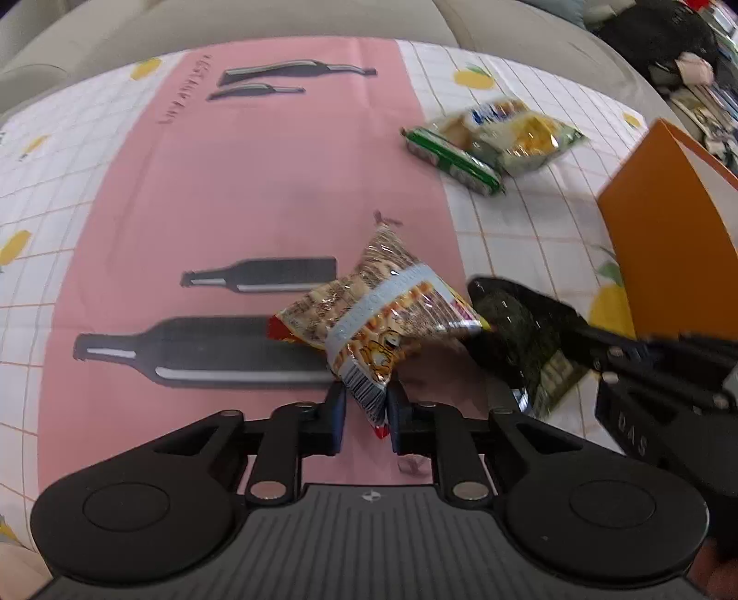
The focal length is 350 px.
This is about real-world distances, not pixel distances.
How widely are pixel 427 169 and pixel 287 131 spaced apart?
123 millimetres

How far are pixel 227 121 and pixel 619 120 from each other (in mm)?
567

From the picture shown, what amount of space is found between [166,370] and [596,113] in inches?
23.77

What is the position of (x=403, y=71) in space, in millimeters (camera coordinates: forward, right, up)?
(327, 37, 272)

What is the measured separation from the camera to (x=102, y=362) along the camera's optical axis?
0.542 feet

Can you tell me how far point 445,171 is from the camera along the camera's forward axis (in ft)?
0.85

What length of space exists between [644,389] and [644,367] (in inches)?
0.63

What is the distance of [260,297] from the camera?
0.20 m

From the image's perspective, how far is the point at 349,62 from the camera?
32.5 centimetres

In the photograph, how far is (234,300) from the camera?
0.639 feet

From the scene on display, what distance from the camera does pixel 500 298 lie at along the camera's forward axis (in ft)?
0.61

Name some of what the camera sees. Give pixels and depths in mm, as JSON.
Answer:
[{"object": "dark green packet", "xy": [517, 333], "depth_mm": 169}, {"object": "tablecloth", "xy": [258, 194], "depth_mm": 228}, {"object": "noodle snack bag", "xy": [376, 314], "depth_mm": 144}]

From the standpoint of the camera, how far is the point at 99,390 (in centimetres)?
15.8

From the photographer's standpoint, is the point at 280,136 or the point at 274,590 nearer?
the point at 274,590

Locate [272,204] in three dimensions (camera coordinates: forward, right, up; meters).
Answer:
(0.226, -0.069, 0.072)

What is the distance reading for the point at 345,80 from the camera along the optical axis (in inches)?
11.99

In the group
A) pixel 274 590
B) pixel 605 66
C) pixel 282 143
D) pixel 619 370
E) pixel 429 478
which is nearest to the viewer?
pixel 274 590

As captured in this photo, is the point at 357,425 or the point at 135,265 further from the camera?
the point at 135,265
